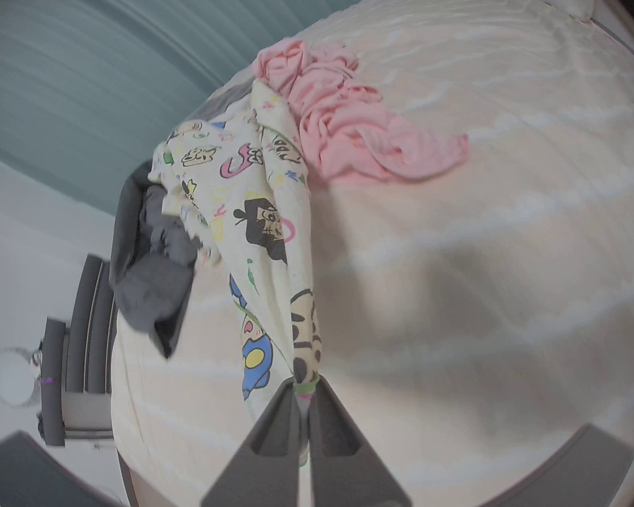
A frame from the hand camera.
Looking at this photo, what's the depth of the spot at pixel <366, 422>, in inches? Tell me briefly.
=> Its depth is about 4.2 inches.
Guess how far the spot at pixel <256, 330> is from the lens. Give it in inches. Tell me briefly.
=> Looks like 4.4 inches.
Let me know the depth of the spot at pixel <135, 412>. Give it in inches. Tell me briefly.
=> Estimated at 8.9 inches.
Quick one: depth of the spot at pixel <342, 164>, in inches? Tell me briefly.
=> Roughly 7.0 inches from the viewpoint.
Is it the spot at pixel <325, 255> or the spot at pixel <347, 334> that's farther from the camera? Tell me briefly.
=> I think the spot at pixel <325, 255>.
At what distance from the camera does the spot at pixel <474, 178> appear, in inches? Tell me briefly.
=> 5.2 inches or so.
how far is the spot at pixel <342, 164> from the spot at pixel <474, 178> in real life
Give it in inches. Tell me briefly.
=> It's about 4.3 inches.
